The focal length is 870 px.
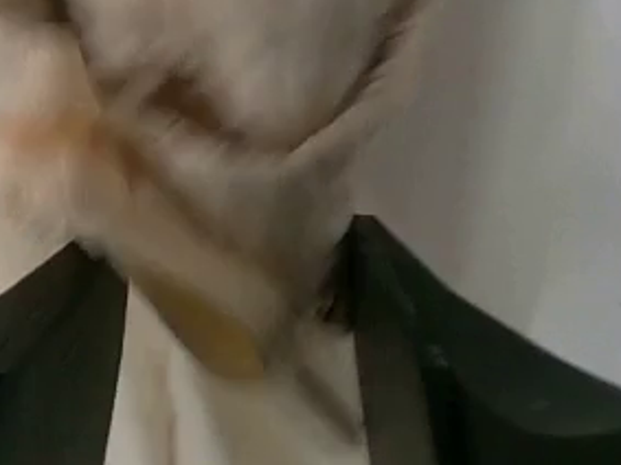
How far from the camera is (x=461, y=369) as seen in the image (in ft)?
0.276

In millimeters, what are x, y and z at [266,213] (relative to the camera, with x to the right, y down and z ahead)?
(-7, -3, 141)

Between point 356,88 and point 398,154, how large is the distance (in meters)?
0.064

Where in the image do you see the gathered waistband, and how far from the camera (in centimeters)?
(198, 9), 14.5 centimeters

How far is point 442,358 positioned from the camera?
0.288 feet

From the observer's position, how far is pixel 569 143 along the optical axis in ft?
0.607

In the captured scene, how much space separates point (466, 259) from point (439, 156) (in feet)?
0.090

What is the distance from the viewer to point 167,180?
0.138 metres

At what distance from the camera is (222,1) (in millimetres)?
141

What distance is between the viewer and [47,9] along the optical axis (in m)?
0.194

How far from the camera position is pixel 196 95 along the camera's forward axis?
0.492 feet

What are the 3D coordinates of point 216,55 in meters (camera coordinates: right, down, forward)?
(-0.016, -0.030, 0.145)

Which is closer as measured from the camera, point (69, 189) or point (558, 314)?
point (69, 189)

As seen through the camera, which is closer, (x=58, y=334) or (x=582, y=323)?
(x=58, y=334)

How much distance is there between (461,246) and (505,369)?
0.128 meters

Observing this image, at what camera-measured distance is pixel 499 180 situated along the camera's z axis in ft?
0.648

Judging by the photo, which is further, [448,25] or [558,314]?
[558,314]
